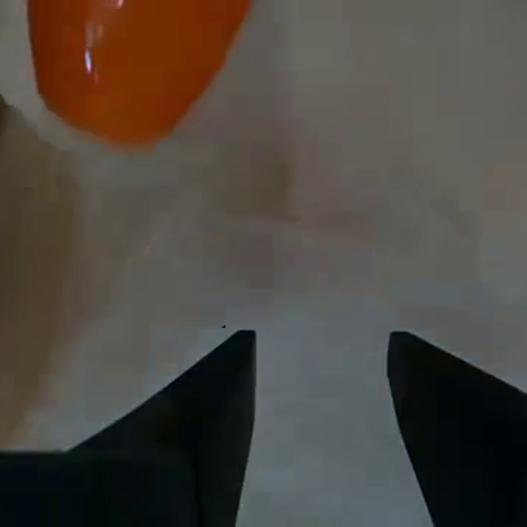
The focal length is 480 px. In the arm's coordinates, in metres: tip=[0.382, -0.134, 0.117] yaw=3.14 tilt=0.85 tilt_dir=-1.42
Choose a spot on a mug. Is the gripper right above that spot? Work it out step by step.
Mug: pixel (133, 59)
Going straight down, the gripper lands at: (344, 425)
Offset right in the picture: about -0.073 m
Offset up in the picture: about 0.135 m
Picture right, in the arm's axes = (cos(yaw), sin(yaw)) = (cos(3.14), sin(3.14)) = (-1.000, 0.002)
Picture up, in the arm's axes = (-sin(yaw), cos(yaw)) = (-0.002, -1.000)
Move = offset right * picture right + offset up * picture up = -0.073 * (-1.000, 0.002) + 0.135 * (-0.002, -1.000) = (0.073, -0.135) m
Goal = tip + move = (0.382, -0.134) + (0.073, -0.135) = (0.455, -0.269) m
Length of the move = sqrt(0.073^2 + (-0.135)^2) = 0.153 m
Lined up (within 0.02 m)? 0.153 >= 0.02, so no
